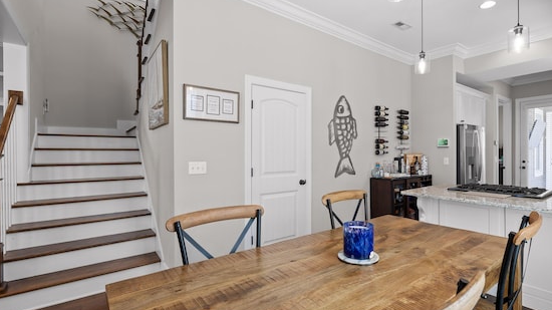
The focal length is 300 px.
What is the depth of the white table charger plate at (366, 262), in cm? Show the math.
Opposite edges: (337, 257), (379, 258)
Actual size ≈ 17.4 cm
Size in the image = √((379 − 337)² + (258 − 257)²) = 42 px
Distance = focal length × actual size / size in the image = 300 × 17.4 / 42 = 124.3 cm
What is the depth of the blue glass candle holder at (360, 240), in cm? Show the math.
Opposite edges: (359, 220), (359, 260)
Actual size ≈ 16.2 cm
Size in the image = 260 − 220 = 40 px
Distance = focal length × actual size / size in the image = 300 × 16.2 / 40 = 121.5 cm
